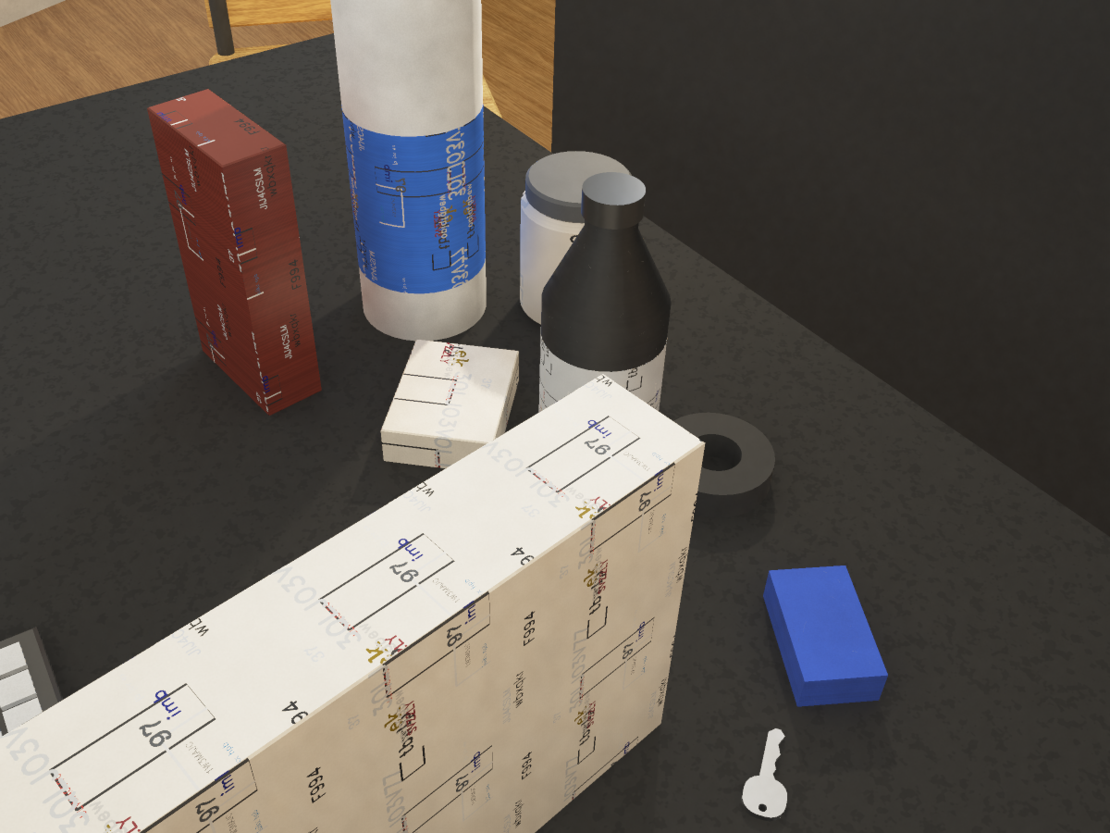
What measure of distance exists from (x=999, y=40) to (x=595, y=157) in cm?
35.6

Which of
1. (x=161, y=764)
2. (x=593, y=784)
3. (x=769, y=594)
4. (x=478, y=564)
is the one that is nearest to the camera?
(x=161, y=764)

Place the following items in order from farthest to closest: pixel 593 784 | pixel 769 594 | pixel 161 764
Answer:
pixel 769 594 > pixel 593 784 > pixel 161 764

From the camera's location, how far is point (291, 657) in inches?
13.96

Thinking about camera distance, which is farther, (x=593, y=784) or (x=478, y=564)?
(x=593, y=784)

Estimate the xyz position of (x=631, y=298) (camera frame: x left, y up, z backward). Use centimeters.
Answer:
(-3.7, 5.7, -54.9)

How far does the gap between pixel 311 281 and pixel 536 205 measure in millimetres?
195

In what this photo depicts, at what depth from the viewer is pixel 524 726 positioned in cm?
45.0

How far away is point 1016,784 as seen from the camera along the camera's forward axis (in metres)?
0.542

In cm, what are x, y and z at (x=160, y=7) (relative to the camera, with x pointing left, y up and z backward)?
(110.0, 113.8, -316.7)

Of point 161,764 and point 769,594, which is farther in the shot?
point 769,594

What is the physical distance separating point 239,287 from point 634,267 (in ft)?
0.821

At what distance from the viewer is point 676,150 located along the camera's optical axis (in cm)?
124.4

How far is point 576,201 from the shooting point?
724mm

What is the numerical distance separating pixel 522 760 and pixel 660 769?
104 mm

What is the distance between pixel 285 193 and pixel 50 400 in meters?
0.224

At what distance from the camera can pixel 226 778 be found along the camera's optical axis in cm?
32.5

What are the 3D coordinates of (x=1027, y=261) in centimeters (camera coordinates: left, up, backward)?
(-38.9, 12.8, -93.6)

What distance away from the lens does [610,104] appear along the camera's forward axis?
130.9cm

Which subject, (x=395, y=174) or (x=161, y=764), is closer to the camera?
(x=161, y=764)

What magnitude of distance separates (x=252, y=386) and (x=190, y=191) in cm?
13.0

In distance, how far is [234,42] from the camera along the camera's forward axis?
9.891 ft

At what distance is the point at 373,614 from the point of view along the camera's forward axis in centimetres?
36.8
